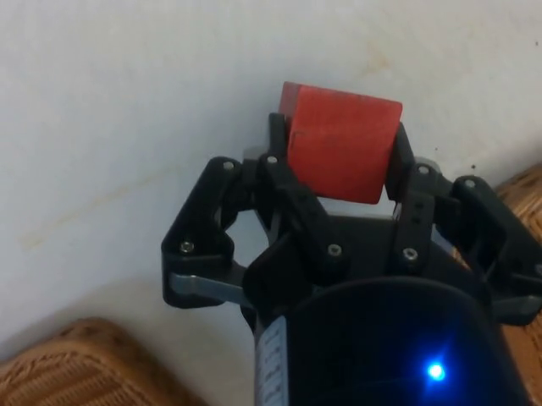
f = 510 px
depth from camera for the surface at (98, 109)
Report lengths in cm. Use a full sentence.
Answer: The range from the camera to the surface at (98, 109) is 34.0 centimeters.
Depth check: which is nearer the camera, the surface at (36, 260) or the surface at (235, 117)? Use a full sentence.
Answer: Between the surface at (36, 260) and the surface at (235, 117), the one that comes first in depth is the surface at (235, 117).
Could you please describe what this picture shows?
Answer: A black robotic gripper with a glowing blue light holds a red block above a whitish surface, with parts of woven wicker items visible at the lower left and right edges.
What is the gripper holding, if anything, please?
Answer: A red block
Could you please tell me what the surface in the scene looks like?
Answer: It is a flat, whitish surface with some faint brownish marks.
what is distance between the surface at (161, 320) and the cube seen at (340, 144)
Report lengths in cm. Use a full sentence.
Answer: In the real scene, the surface at (161, 320) and the cube seen at (340, 144) are separated by 28.7 centimeters, point to point.
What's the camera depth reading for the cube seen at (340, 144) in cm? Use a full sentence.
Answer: The z-distance from the camera to the cube seen at (340, 144) is 20.3 centimeters.
